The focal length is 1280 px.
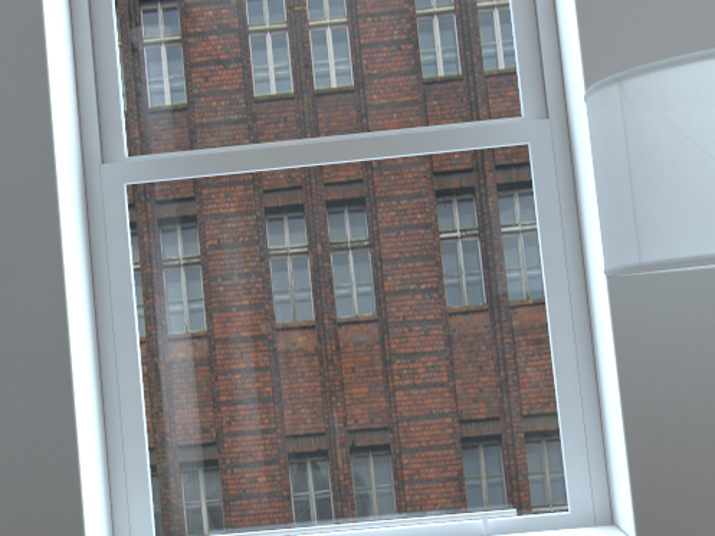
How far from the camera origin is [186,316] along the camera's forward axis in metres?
3.73

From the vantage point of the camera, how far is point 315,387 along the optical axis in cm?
372

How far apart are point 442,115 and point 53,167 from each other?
1146 millimetres

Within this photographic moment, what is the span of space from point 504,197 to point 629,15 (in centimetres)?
64

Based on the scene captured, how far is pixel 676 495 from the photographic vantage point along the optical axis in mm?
3359

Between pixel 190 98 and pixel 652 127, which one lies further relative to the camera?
pixel 190 98

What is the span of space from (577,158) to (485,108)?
328 mm

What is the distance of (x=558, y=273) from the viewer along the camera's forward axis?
12.2ft

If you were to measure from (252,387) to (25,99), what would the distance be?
1045 mm

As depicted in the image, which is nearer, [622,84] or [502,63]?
[622,84]

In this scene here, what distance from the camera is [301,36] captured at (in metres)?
3.79

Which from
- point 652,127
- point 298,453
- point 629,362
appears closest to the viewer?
point 652,127

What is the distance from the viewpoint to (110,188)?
3.74 m

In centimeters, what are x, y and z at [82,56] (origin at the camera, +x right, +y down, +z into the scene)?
(-82, -63, 376)

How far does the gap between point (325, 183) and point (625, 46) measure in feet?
3.07

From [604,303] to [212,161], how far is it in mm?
1200

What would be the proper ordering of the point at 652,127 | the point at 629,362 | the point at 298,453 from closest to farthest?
the point at 652,127 → the point at 629,362 → the point at 298,453

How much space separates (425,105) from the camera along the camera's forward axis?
3778mm

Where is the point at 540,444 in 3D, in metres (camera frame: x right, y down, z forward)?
(0.52, 0.51, 3.70)

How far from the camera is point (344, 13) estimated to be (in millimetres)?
3793

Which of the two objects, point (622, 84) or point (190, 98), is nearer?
point (622, 84)

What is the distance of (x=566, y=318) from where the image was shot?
3.71 metres

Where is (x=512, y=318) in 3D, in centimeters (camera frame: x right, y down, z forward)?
(45, 14, 372)
